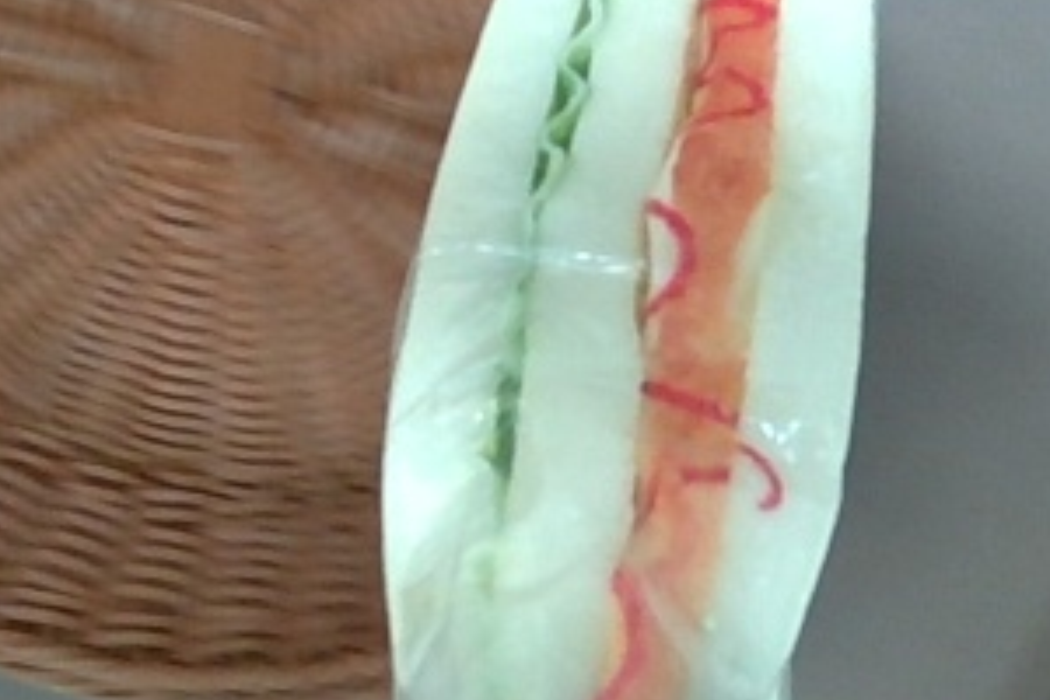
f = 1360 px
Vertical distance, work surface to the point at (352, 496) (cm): 1.5
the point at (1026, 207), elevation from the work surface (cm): 0.0
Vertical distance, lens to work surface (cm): 32.8
